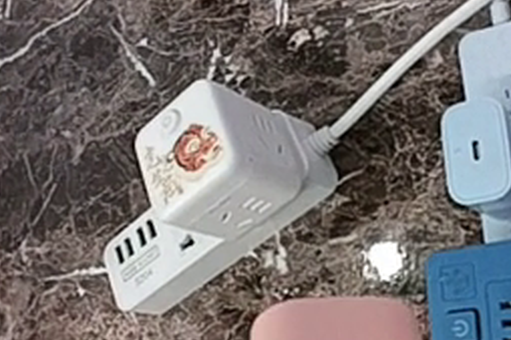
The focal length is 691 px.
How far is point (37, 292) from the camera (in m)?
0.499
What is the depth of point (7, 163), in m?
0.556
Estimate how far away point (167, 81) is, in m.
0.466
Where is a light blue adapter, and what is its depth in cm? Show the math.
Position in the image: (487, 151)
Endpoints: (471, 99), (483, 213)
Size in pixels = sqrt((483 - 471)**2 + (213 - 99)**2) = 115 px
Physical size ~ 4.7 cm
Depth = focal length * physical size / size in pixels = 691 * 4.7 / 115 = 28.2 cm
